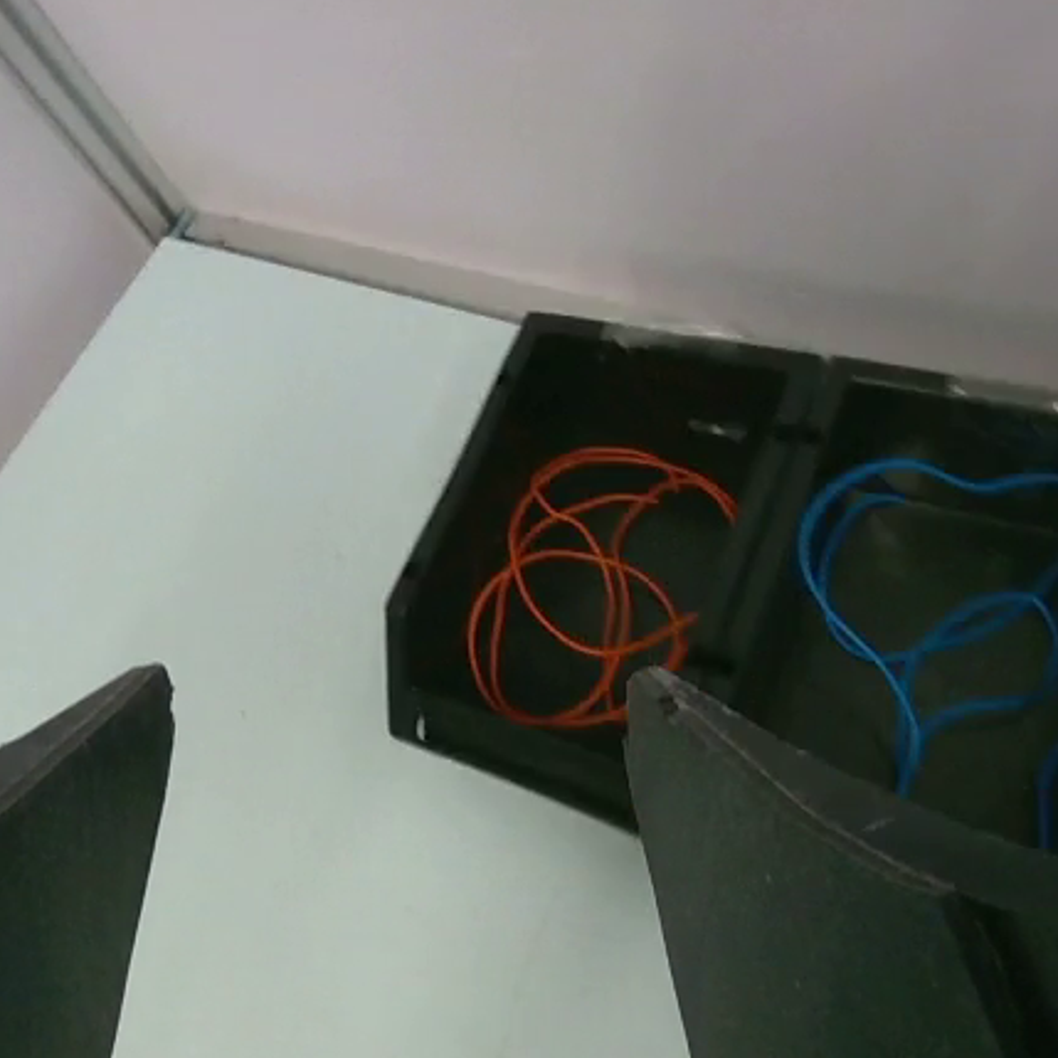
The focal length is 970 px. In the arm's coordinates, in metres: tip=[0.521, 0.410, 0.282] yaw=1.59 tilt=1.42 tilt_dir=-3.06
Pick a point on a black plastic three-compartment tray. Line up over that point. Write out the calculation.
Black plastic three-compartment tray: at (768, 422)
Where the gripper would land: (654, 941)
Offset right in the image ~ 0.074 m
Offset up in the image ~ 0.179 m
Image right, in the arm's axes = (cos(yaw), sin(yaw)) = (cos(1.59), sin(1.59)) = (-0.019, 1.000)
Image up, in the arm's axes = (-sin(yaw), cos(yaw)) = (-1.000, -0.019)
Move = offset right * image right + offset up * image up = 0.074 * (-0.019, 1.000) + 0.179 * (-1.000, -0.019) = (-0.180, 0.071) m
Target = tip + move = (0.521, 0.410) + (-0.180, 0.071) = (0.341, 0.481) m
Distance to move = sqrt((-0.180)**2 + 0.071**2) = 0.193 m
Lined up already (within 0.02 m)? 0.193 >= 0.02, so no
